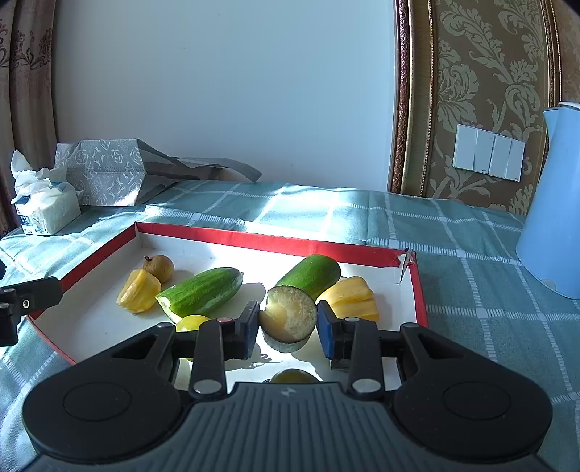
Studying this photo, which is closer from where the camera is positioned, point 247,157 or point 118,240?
point 118,240

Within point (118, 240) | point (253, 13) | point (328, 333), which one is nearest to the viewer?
point (328, 333)

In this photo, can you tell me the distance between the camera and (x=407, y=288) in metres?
0.214

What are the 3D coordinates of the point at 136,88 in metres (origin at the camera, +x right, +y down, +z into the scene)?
(-0.450, -0.456, 0.622)

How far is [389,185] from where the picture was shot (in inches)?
19.96

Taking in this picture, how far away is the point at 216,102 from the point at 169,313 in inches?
22.94

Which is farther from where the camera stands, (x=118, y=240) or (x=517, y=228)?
(x=517, y=228)

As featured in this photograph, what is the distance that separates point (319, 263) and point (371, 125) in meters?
0.442

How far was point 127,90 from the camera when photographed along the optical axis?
63.2 centimetres

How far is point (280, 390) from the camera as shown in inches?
2.19

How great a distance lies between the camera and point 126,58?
579 mm

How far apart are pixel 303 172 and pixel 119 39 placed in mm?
743

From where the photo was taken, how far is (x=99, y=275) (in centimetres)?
24.1

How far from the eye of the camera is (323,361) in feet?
0.571

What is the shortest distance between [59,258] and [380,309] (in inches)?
16.11

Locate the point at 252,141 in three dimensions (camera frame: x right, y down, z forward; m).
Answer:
(-0.084, -0.242, 0.625)

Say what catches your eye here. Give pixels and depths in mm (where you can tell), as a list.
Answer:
- small brown fruit [159,268]: 234 mm
- teal checked cloth [471,290]: 229 mm
- shallow red-rimmed box [253,237]: 271 mm
- yellow-green round fruit [192,322]

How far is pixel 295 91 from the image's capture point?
0.540 m
